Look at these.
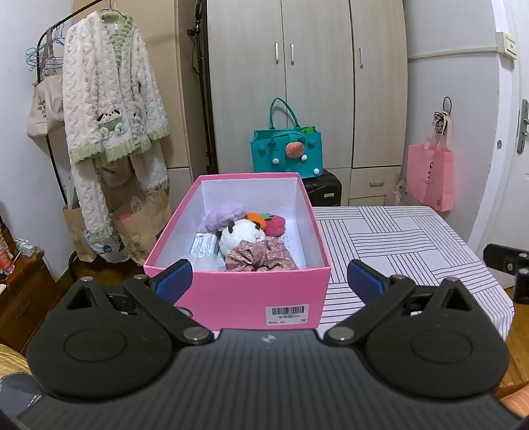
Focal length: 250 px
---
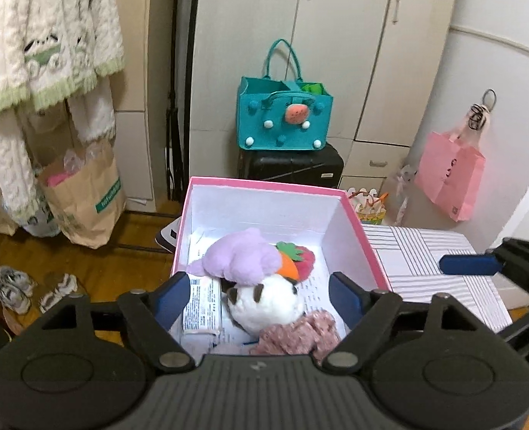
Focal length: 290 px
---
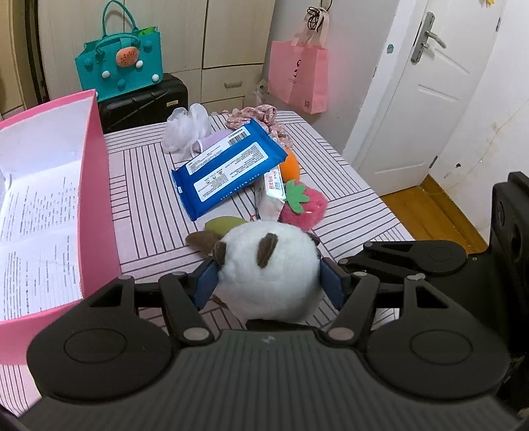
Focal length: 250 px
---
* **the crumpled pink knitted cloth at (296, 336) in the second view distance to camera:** 25 cm
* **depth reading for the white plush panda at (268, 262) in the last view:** 14 cm
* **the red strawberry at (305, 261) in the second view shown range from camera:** 36 cm
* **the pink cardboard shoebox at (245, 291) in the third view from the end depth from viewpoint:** 24 cm
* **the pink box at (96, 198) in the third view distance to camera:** 19 cm
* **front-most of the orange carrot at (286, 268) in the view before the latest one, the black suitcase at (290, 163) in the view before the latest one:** the orange carrot
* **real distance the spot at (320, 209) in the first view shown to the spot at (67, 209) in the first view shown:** 129 cm
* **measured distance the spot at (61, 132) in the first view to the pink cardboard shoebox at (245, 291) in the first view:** 147 cm
